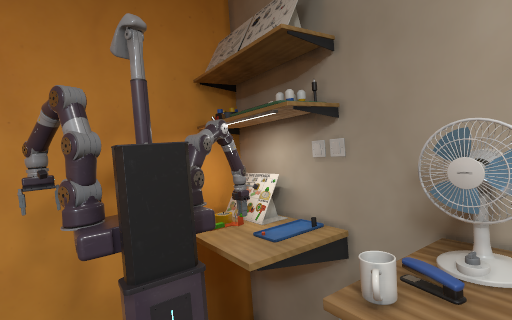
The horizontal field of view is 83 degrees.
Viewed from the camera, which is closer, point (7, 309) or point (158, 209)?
point (158, 209)

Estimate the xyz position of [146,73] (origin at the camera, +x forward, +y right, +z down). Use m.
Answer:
(1.760, -0.665, -0.525)

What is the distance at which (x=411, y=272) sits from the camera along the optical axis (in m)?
0.782

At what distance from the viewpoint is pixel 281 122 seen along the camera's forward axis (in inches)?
67.24

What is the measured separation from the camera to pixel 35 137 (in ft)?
3.328

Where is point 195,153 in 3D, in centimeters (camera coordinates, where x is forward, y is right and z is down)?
(118.0, -24.6, -2.6)

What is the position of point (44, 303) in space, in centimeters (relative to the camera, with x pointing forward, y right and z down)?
(146.3, -106.8, 72.4)

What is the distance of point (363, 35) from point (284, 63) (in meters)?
0.514

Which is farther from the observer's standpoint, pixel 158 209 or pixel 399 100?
pixel 399 100

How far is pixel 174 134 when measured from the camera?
6.073ft

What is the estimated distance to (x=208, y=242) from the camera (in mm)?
1354

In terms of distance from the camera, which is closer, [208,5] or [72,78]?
[72,78]

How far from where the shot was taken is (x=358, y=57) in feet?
4.091

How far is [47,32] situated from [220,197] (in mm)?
1344

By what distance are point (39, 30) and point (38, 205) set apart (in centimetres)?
88.5

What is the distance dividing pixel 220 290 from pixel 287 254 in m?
1.075

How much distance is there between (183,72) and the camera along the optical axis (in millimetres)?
1891

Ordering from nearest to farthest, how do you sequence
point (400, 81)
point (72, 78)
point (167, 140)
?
point (400, 81) < point (72, 78) < point (167, 140)

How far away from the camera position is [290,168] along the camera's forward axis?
1676 mm

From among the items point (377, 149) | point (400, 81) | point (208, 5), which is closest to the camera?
point (400, 81)

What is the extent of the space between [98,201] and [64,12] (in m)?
1.182

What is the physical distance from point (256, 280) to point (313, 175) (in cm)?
101.1

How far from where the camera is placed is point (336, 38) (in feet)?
4.373
